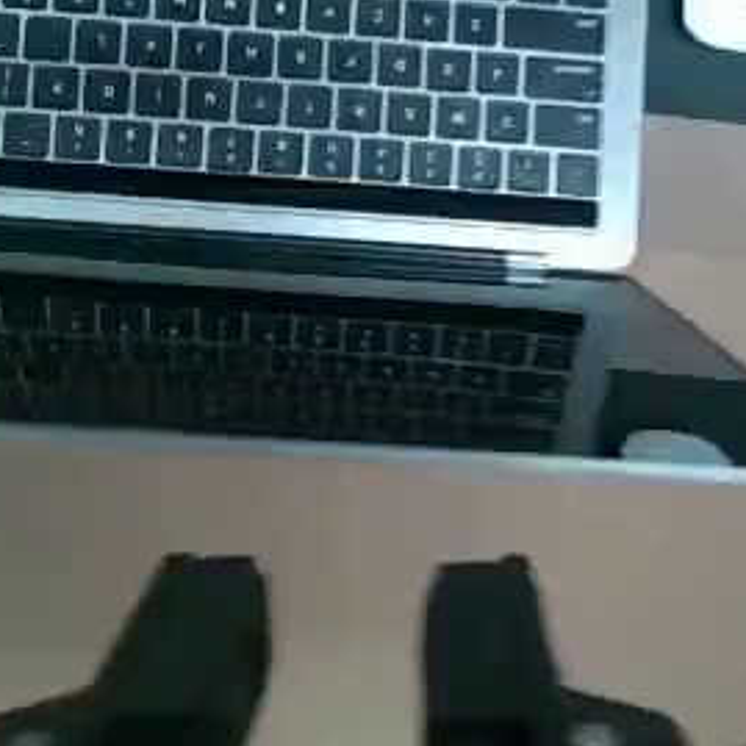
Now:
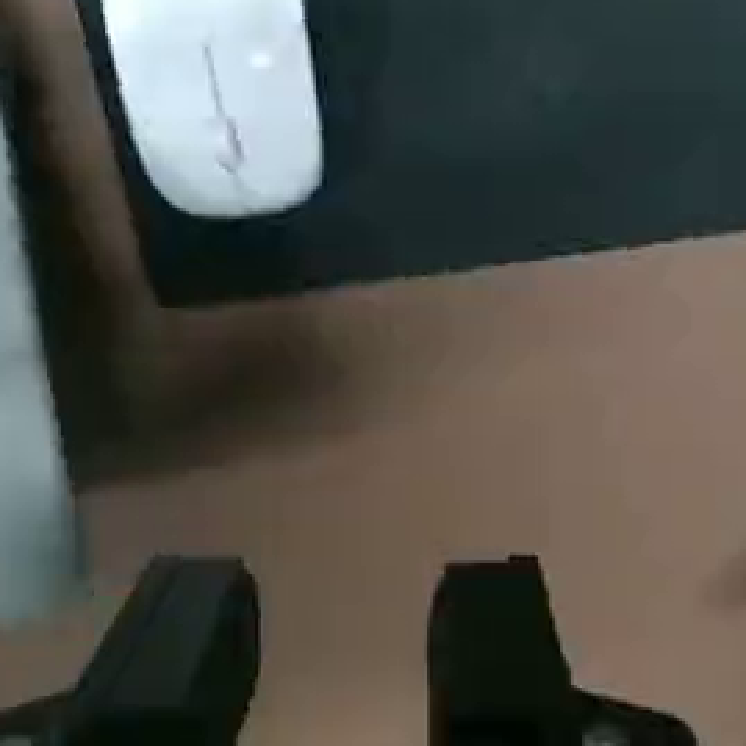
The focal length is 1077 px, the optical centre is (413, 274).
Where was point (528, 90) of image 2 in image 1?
out of view
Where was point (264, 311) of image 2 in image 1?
[698, 129]
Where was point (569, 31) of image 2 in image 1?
out of view
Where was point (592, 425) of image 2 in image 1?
out of view
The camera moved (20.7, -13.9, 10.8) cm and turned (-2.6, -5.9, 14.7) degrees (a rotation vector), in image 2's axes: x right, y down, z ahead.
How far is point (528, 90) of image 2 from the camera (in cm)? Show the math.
Match in image 1: out of view, so can't triangulate
Estimated depth: about 33.9 cm
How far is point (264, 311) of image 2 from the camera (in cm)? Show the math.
Match in image 1: (698, 129)
Lens distortion: small
With the camera's turn undone = (698, 129) rotated by (2.6, 5.9, -14.7) degrees = (767, -11)
Parallax in x = 767 - 264 = 503 px
Pixels from centre = 767 - 413 = 354 px
Depth = (focal length * move right - pixels from centre * move ahead) / parallax = (1077 * 20.7 - 354 * 10.8) / 503 = (22293.9 - 3823.2) / 503 = 18470.7 / 503 = 36.7 cm
